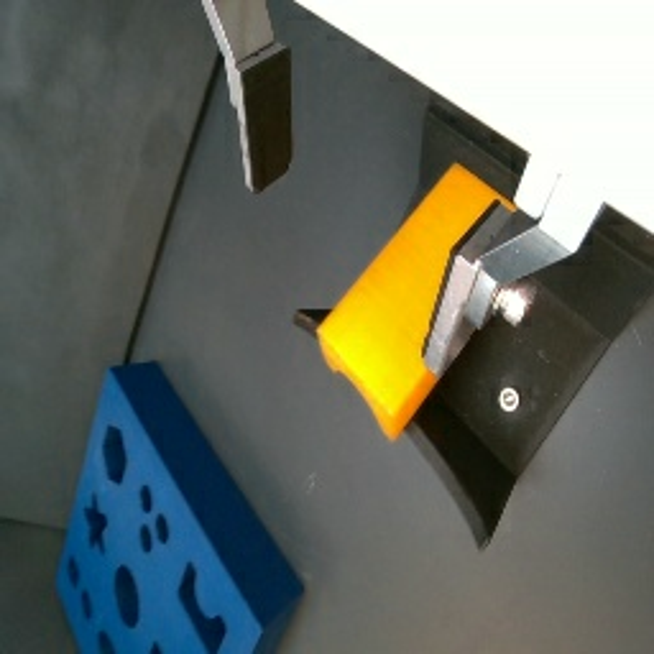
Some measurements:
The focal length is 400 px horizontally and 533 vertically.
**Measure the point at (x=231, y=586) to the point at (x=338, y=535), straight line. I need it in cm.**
8.1 centimeters.

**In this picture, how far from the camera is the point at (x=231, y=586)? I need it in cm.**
28.3 centimeters.

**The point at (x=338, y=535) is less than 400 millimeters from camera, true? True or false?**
True.

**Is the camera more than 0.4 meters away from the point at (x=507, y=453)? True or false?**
False.

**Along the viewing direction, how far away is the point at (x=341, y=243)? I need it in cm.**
28.3 centimeters.

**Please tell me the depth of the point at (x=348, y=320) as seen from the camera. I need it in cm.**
18.3 centimeters.

